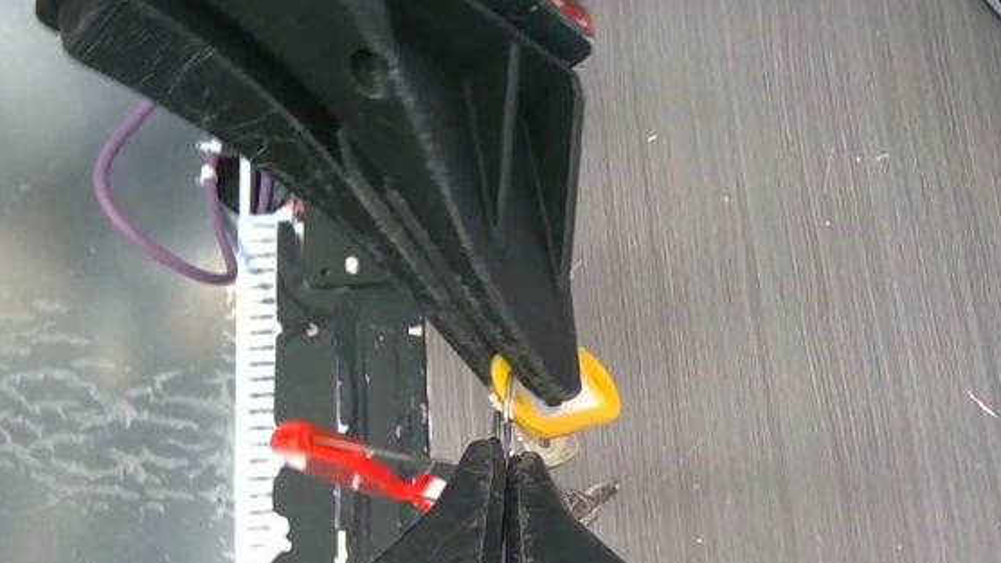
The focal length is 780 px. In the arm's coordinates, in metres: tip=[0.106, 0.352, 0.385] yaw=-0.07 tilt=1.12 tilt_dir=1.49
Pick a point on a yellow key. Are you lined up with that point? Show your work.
Yellow key: at (591, 409)
Spot straight below the gripper: (504, 535)
Gap right in the image ≈ 0.021 m
Gap up in the image ≈ 0.017 m
Image right, in the arm's axes = (cos(yaw), sin(yaw)) = (cos(-0.07), sin(-0.07)) = (0.998, -0.070)
Image up, in the arm's axes = (-sin(yaw), cos(yaw)) = (0.070, 0.998)
Move = gap right · image right + gap up · image up = 0.021 · (0.998, -0.070) + 0.017 · (0.070, 0.998) = (0.022, 0.015) m
New position = tip + move = (0.106, 0.352) + (0.022, 0.015) = (0.128, 0.367) m
Distance to move = √(0.022² + 0.015²) = 0.027 m
Lined up (within 0.02 m)? 0.027 ≥ 0.02, so no
